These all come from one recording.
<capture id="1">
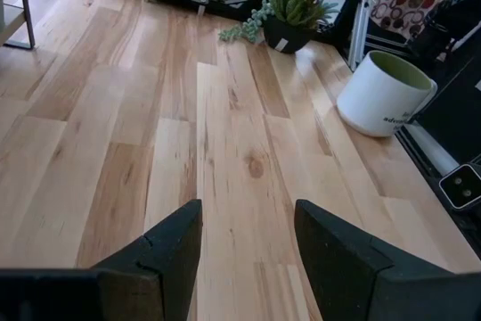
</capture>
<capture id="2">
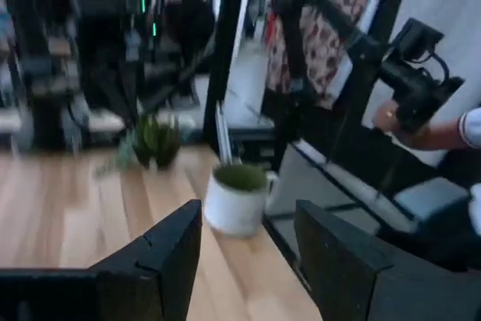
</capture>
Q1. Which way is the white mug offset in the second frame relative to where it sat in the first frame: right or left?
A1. left

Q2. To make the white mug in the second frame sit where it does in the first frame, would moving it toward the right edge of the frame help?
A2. yes

